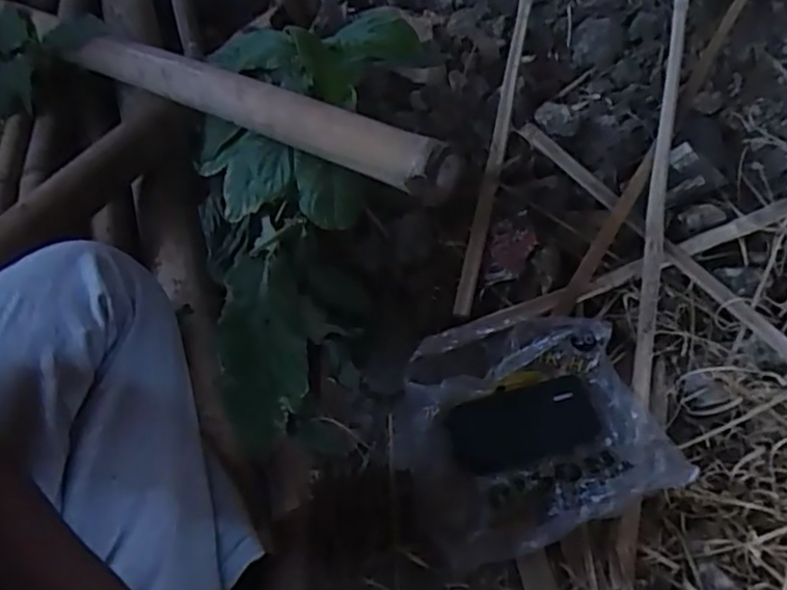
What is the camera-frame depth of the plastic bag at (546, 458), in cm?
75.3
